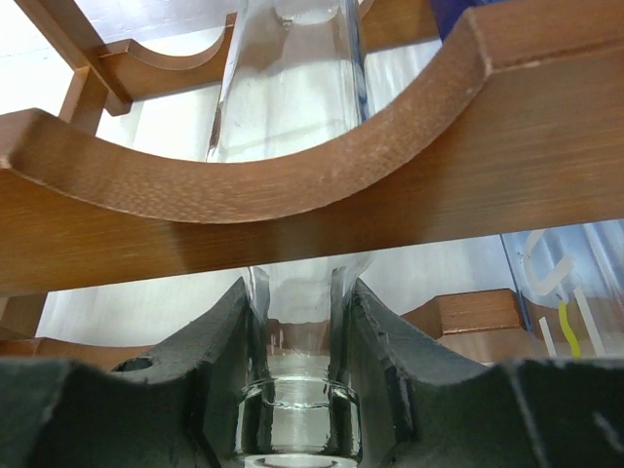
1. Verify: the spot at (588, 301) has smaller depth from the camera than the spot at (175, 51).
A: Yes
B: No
A
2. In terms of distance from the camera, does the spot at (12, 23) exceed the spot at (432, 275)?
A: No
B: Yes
B
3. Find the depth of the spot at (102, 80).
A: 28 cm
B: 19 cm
A
